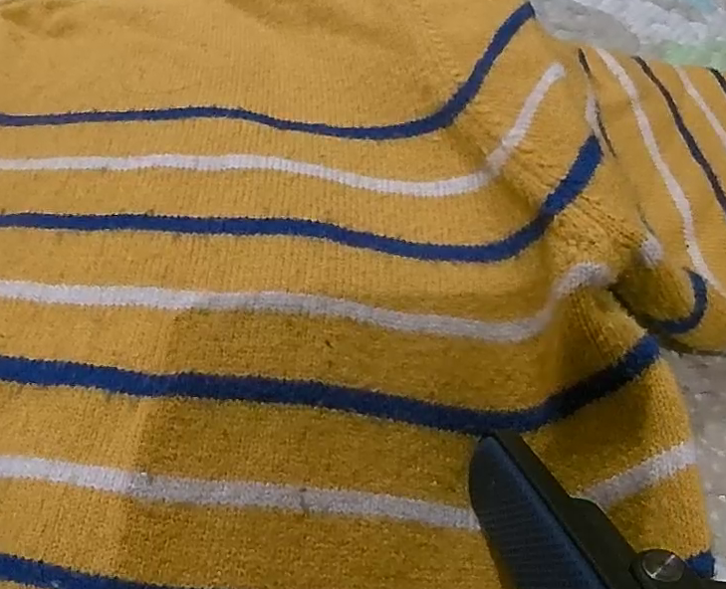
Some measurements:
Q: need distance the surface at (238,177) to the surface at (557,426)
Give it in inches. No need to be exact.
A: about 4 inches
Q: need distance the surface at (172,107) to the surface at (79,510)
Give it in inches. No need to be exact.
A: about 5 inches
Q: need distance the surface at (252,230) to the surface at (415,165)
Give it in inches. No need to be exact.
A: about 2 inches
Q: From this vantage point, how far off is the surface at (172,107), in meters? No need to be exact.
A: about 0.16 meters
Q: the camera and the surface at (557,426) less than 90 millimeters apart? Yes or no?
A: no
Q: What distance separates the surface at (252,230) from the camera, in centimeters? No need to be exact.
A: about 14 centimeters
